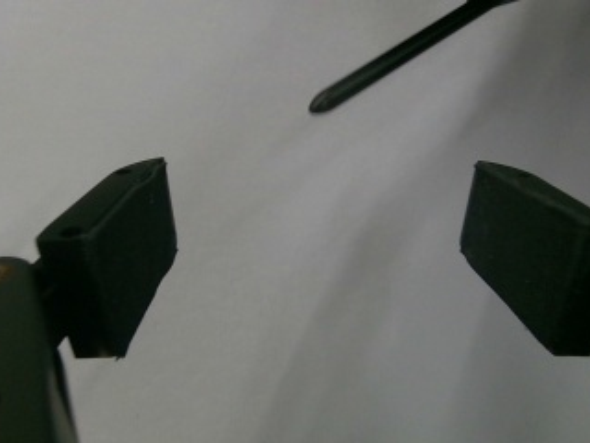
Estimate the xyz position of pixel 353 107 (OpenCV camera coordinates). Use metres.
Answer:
(0.031, -0.061, 0.214)

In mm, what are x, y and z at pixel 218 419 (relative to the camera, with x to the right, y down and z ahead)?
(-31, 82, 164)

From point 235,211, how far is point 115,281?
0.408ft

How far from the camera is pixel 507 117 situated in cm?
19.6

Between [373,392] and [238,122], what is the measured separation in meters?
0.153

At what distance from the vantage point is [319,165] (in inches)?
8.02

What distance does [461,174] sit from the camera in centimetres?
18.8

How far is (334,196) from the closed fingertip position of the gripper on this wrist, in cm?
8.9

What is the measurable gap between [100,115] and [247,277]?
0.146 metres

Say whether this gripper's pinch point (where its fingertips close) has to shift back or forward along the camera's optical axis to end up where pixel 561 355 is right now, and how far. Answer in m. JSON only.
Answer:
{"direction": "back", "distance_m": 0.028}

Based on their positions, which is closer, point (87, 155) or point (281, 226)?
point (281, 226)

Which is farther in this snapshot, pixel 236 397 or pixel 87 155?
pixel 87 155

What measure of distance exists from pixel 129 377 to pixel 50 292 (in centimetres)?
12.1

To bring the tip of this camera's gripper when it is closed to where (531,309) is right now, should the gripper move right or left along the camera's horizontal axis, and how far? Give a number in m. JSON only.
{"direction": "right", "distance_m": 0.045}

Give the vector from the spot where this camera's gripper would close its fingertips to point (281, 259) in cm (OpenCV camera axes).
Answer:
(-1.2, 2.2, 8.0)

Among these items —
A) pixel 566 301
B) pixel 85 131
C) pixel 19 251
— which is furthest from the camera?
pixel 85 131

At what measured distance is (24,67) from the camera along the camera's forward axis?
0.277m

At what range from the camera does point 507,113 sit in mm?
197

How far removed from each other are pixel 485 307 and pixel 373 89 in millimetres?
125

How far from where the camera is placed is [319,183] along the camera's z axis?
0.200 metres

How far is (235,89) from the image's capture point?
0.768 feet

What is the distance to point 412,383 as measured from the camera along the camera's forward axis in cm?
15.7

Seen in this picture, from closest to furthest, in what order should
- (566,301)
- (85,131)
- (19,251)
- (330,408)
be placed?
(566,301) → (330,408) → (19,251) → (85,131)

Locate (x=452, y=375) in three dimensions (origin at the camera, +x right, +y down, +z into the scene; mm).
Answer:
(62, 60, 155)

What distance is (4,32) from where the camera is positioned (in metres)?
0.297

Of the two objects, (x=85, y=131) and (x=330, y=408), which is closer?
(x=330, y=408)

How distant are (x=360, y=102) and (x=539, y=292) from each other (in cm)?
15.5
